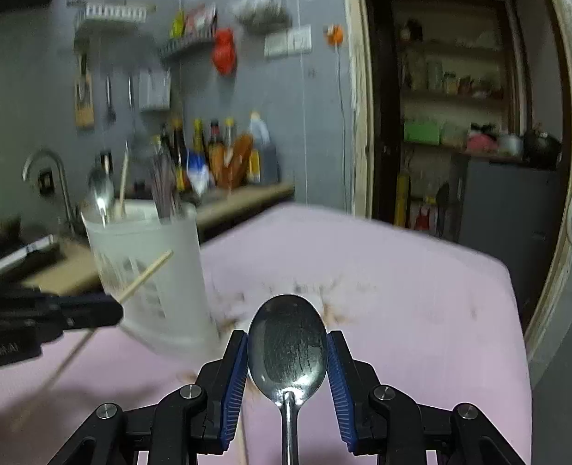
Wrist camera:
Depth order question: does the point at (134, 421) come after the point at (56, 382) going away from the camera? No.
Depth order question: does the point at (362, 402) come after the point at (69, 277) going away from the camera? No.
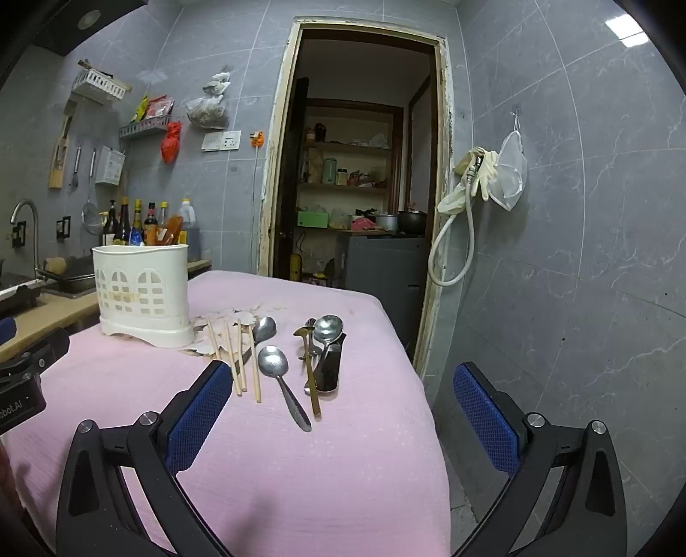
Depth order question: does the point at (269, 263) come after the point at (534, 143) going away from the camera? Yes.
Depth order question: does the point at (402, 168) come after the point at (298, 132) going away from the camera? Yes.
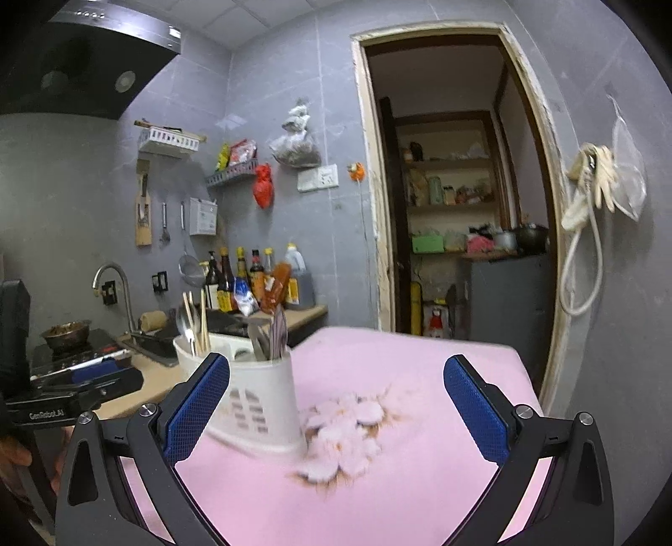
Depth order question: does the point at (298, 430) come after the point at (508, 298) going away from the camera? No.
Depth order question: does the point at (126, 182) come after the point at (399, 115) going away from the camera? No.
